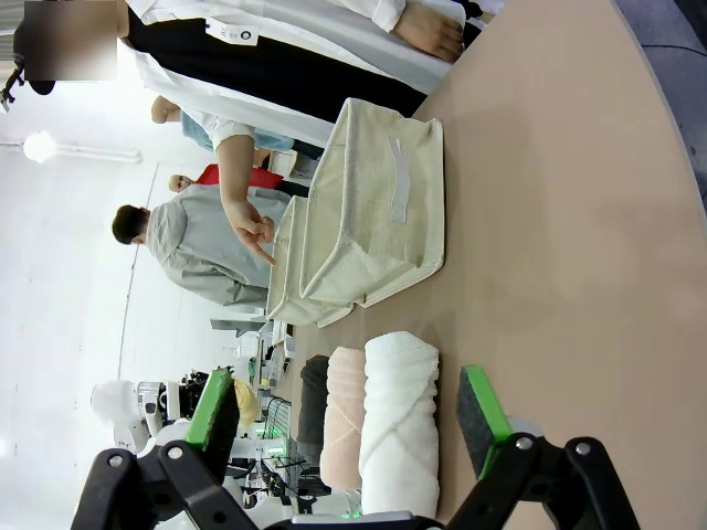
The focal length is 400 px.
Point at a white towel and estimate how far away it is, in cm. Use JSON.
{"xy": [399, 460], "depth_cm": 37.8}
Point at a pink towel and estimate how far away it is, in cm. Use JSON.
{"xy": [347, 363], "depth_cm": 59.1}
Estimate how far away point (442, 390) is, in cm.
43.4
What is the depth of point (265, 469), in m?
2.193
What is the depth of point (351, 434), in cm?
55.7
